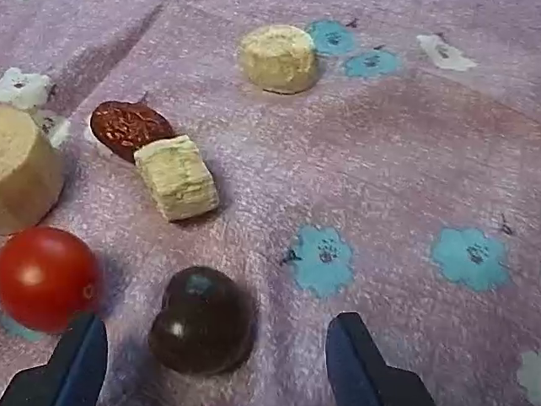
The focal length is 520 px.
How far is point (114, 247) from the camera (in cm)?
15.5
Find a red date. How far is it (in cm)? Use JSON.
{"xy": [129, 127], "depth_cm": 16.9}
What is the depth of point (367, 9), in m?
0.224
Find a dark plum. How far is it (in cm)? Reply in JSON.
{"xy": [203, 320], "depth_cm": 12.1}
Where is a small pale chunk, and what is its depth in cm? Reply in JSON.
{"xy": [175, 179], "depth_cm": 14.7}
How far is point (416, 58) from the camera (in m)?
0.199
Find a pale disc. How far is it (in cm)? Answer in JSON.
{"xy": [276, 59], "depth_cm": 18.6}
